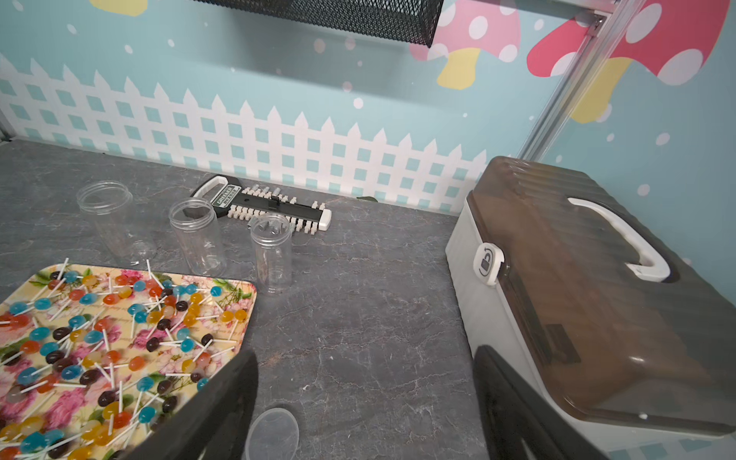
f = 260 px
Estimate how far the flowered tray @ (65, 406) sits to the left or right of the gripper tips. It comes to 0.315m left.
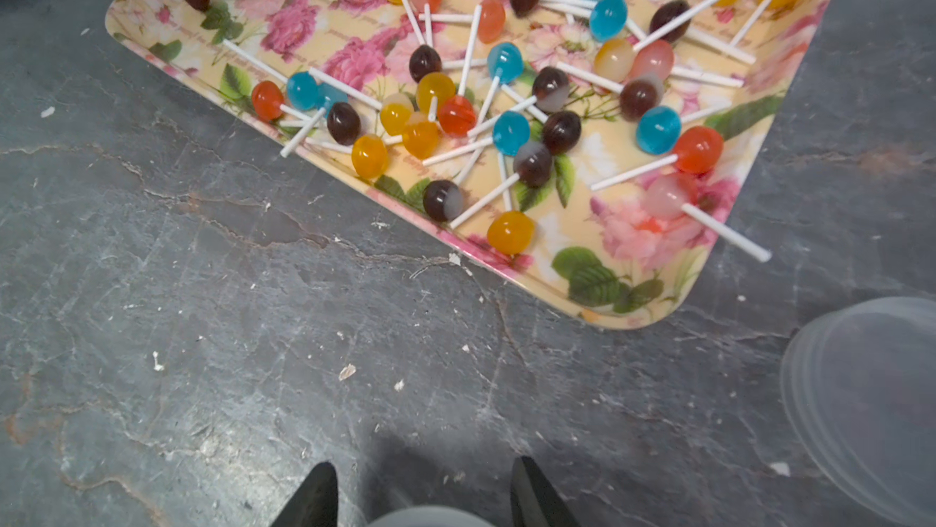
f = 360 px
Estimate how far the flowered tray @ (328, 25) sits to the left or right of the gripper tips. It comes to 0.049m left.
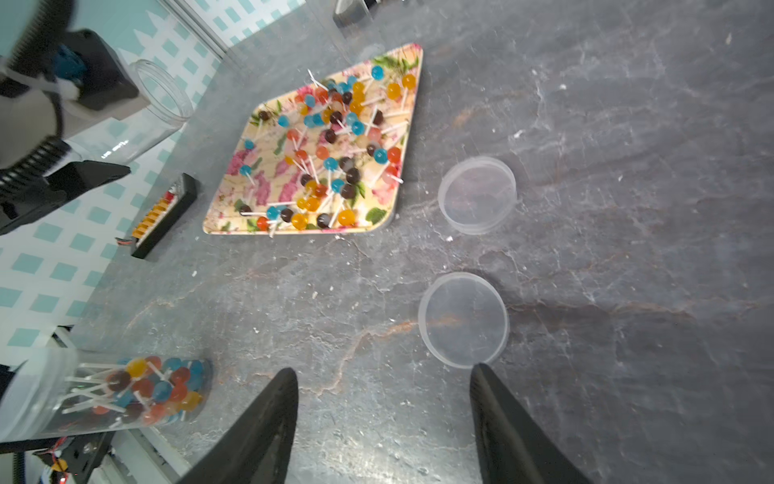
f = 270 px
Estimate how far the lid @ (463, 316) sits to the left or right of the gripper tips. It comes to 0.054m right.
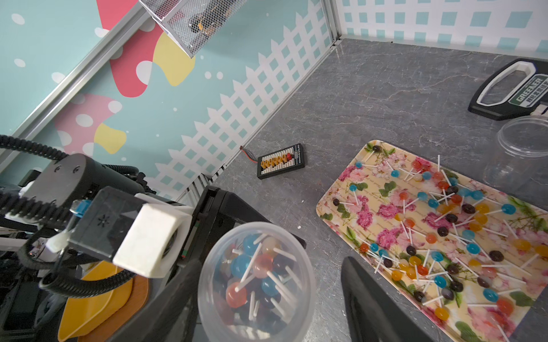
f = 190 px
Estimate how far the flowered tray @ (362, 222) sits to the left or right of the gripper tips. It comes to 0.189m right.
